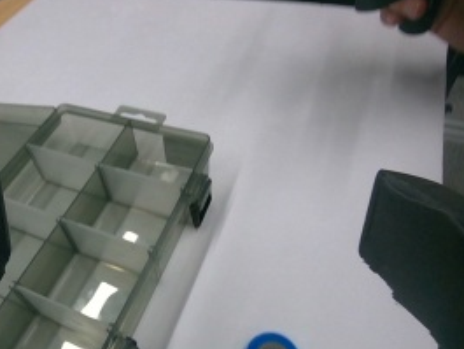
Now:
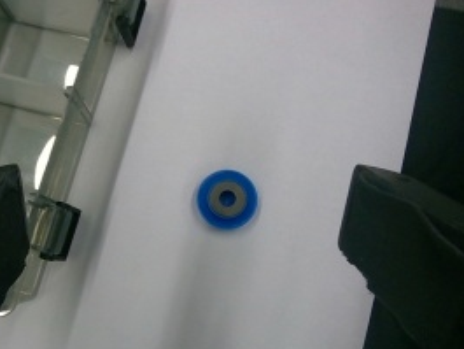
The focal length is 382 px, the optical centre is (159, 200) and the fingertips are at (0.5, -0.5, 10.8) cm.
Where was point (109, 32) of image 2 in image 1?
[183, 214]
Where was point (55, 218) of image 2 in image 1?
out of view
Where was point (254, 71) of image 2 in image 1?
[295, 254]
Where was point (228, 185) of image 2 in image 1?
[274, 345]
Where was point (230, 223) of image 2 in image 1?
out of view
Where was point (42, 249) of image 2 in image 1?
out of view
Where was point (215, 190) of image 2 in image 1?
[263, 348]
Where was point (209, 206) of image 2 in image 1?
out of view
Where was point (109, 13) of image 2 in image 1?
[185, 201]
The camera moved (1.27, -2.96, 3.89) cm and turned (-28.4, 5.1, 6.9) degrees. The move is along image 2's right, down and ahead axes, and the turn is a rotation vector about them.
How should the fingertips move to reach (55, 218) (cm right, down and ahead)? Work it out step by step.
Same point in image 1: out of view, so can't triangulate
Depth by eye ≈ 16.8 cm
Right of the camera = (x − centre x) × depth / focal length = (55 − 159) × 16.8 / 382 = -4.6 cm
Down from the camera = (y − centre y) × depth / focal length = (218 − 200) × 16.8 / 382 = 0.8 cm
From the fingertips = (right, down, depth) − fingertips = (-4.6, 0.8, 16.8) − (0.5, -0.5, 10.8) = (-5.1, 1.3, 6.0) cm
Is that point where the fingertips would close? no
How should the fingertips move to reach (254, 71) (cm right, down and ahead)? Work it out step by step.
Same point in image 1: (295, 254)
Lens distortion: small
With the camera's turn undone = (295, 254) rotated by (28.4, -5.1, -6.9) degrees = (259, 44)
Parallax in y = 44 − 71 = -27 px
Pixels from centre = 44 − 200 = -156 px
Depth = (focal length × move down − pixels from centre × move ahead) / parallax = (382 × (-2.96) − (-156) × 3.89) / (-27) = (-1130.72 − (-606.84)) / (-27) = -523.88 / (-27) = 19.4 cm
Right of the camera = (x − centre x) × depth / focal length = (254 − 159) × 19.4 / 382 = 4.8 cm
Down from the camera = (y − centre y) × depth / focal length = (71 − 200) × 19.4 / 382 = -6.6 cm
From the fingertips = (right, down, depth) − fingertips = (4.8, -6.6, 19.4) − (0.5, -0.5, 10.8) = (4.3, -6.1, 8.6) cm
Is that point where the fingertips would close? no
